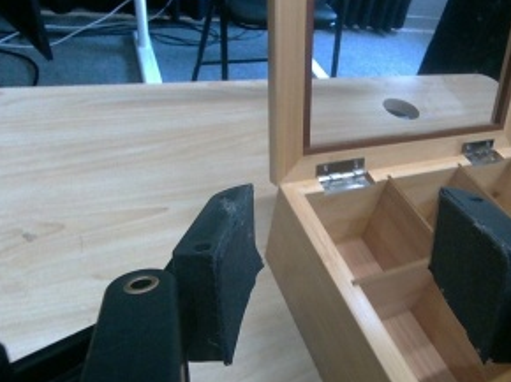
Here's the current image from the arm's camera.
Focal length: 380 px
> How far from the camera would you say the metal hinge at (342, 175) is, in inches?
I'd estimate 10.3 inches.
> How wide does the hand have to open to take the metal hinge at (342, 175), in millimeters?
I'd put it at 19 millimeters.
